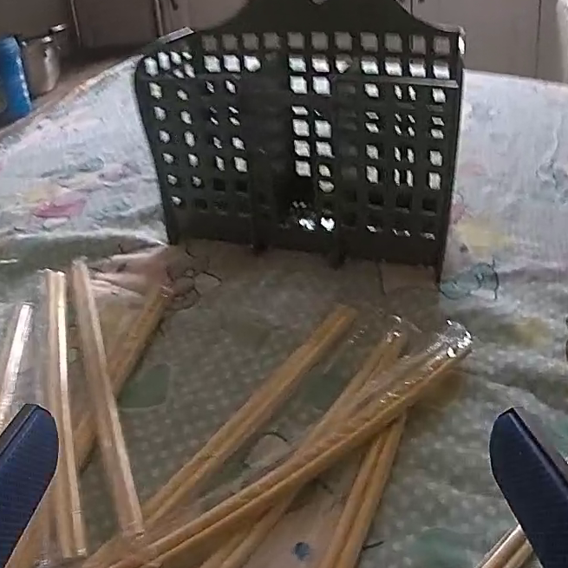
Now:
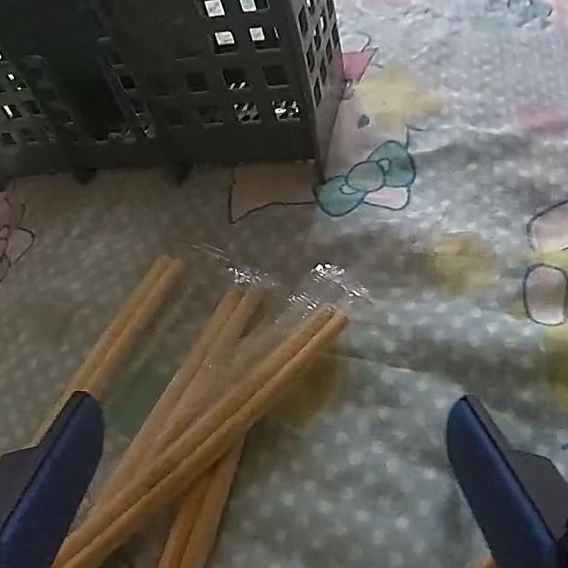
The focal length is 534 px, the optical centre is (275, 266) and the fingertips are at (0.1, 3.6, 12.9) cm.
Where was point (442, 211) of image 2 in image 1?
[517, 305]
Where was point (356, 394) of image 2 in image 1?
[473, 394]
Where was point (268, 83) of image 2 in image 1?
[423, 210]
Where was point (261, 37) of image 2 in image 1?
[436, 181]
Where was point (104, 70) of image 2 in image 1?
[314, 175]
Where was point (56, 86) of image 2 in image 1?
[269, 176]
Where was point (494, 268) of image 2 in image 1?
[550, 336]
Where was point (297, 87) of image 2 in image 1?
[440, 216]
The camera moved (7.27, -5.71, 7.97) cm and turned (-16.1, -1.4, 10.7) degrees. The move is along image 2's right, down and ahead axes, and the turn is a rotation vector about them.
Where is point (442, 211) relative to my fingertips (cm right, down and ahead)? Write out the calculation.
Same point in image 1: (517, 305)
Lens distortion: noticeable, but triangulation still works here
Corrected for the turn = (517, 305) rotated by (16.1, 1.4, -10.7) degrees = (530, 104)
Shift in y = 104 − 211 = -107 px
Pixels from centre = 104 − 266 = -162 px
Depth = (focal length × move down − pixels from centre × move ahead) ÷ shift = (534 × (-5.71) − (-162) × 7.97) ÷ (-107) = (-3049.14 − (-1291.14)) ÷ (-107) = -1758 ÷ (-107) = 16.4 cm
Right of the camera ≈ 5.3 cm
Down from the camera ≈ -1.8 cm
From the fingertips = (right, down, depth) − fingertips = (5.3, -1.8, 16.4) − (0.1, 3.6, 12.9) = (5.2, -5.4, 3.5) cm
Between the fingers? no
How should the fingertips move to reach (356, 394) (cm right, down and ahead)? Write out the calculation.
Same point in image 1: (473, 394)
Lens distortion: noticeable, but triangulation still works here
Corrected for the turn = (473, 394) rotated by (16.1, 1.4, -10.7) degrees = (491, 203)
Shift in y = 203 − 394 = -191 px
Pixels from centre = 203 − 266 = -63 px
Depth = (focal length × move down − pixels from centre × move ahead) ÷ shift = (534 × (-5.71) − (-63) × 7.97) ÷ (-191) = (-3049.14 − (-502.11)) ÷ (-191) = -2547.03 ÷ (-191) = 13.3 cm
Right of the camera = (x − centre x) × depth ÷ focal length = (356 − 275) × 13.3 ÷ 534 = 2.0 cm
Down from the camera = (y − centre y) × depth ÷ focal length = (394 − 266) × 13.3 ÷ 534 = 3.2 cm
From the fingertips = (right, down, depth) − fingertips = (2.0, 3.2, 13.3) − (0.1, 3.6, 12.9) = (1.9, -0.4, 0.4) cm
Between the fingers? maybe
